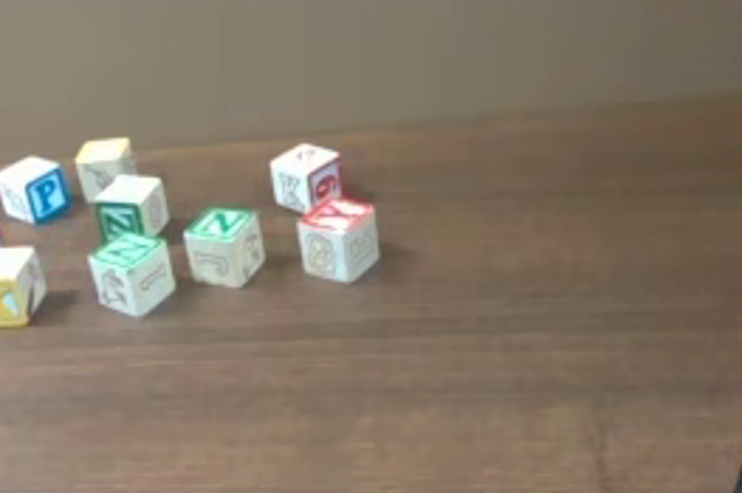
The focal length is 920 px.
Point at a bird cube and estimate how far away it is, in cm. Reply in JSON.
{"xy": [224, 240], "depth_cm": 46.8}
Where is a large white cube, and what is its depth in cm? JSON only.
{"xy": [131, 266], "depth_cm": 45.7}
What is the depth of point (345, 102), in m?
0.64
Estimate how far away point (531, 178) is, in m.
0.54
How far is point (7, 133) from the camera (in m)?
0.67
